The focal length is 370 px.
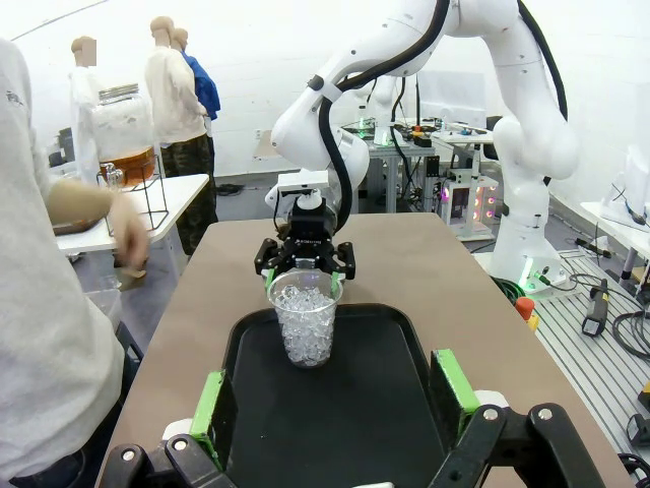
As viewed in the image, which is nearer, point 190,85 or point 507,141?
point 507,141

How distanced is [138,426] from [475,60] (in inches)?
182.30

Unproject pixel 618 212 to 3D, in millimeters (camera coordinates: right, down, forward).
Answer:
(1007, -177, 1011)

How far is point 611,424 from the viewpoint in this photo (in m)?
0.456

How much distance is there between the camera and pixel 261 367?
1.537ft

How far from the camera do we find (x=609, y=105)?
224.0cm

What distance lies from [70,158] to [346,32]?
3.240 meters

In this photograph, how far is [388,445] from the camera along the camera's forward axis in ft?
1.188

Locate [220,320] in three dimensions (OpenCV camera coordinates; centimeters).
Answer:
(-17.6, 9.1, 55.7)

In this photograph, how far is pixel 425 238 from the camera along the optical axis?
2.675ft

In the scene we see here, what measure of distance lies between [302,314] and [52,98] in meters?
4.649

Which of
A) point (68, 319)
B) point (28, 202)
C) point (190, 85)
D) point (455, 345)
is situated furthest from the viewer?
point (190, 85)

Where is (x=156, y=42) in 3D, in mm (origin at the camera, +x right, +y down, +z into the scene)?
(-1172, -1475, 1946)

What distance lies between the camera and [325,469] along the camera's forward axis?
1.111ft

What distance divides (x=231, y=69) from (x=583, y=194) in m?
3.917

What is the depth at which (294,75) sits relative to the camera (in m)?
3.737

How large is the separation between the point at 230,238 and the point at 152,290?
1647 millimetres

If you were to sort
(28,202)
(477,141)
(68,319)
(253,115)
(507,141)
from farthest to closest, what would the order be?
(253,115)
(477,141)
(507,141)
(68,319)
(28,202)

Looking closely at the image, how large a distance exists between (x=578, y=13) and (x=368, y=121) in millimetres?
2300

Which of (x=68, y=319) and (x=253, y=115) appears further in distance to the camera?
(x=253, y=115)

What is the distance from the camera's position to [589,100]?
247.2 centimetres

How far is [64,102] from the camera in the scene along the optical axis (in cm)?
315.2

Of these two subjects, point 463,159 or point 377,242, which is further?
point 463,159
